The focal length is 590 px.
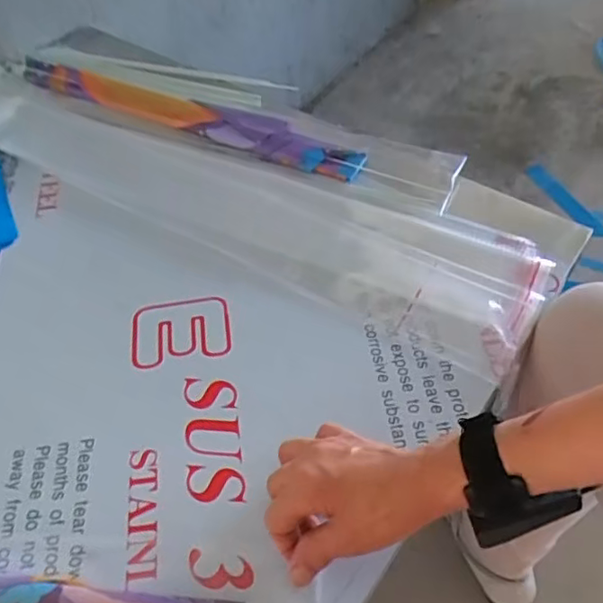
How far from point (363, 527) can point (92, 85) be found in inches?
26.01

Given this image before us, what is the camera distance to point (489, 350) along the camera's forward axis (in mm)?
523

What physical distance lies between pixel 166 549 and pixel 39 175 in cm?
47.4

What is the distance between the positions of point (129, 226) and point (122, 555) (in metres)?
0.339

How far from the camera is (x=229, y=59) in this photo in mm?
1180

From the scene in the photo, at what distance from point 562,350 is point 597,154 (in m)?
0.868

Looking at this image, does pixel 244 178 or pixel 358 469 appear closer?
pixel 358 469

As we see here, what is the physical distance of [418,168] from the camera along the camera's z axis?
64.5 centimetres

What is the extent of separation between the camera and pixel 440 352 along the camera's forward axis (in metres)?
0.524

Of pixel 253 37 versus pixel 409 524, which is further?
pixel 253 37

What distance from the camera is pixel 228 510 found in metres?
0.459

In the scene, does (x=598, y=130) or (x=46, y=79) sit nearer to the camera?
(x=46, y=79)

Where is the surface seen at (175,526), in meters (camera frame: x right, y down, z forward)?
(-0.096, 0.172, 0.456)

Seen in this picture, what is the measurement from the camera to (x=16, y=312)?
591mm

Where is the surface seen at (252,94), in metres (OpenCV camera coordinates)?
(-0.064, -0.271, 0.776)

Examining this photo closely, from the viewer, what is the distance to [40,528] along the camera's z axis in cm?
46.0

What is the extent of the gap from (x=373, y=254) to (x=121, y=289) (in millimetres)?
255

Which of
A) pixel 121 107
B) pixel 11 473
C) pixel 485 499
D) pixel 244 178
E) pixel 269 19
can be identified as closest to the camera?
pixel 485 499

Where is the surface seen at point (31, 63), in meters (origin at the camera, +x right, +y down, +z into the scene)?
(-0.380, -0.336, 0.839)

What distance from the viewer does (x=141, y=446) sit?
0.495 metres

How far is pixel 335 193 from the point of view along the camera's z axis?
0.643m

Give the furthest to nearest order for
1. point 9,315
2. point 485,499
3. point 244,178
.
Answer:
point 244,178, point 9,315, point 485,499

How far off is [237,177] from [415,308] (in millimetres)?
262
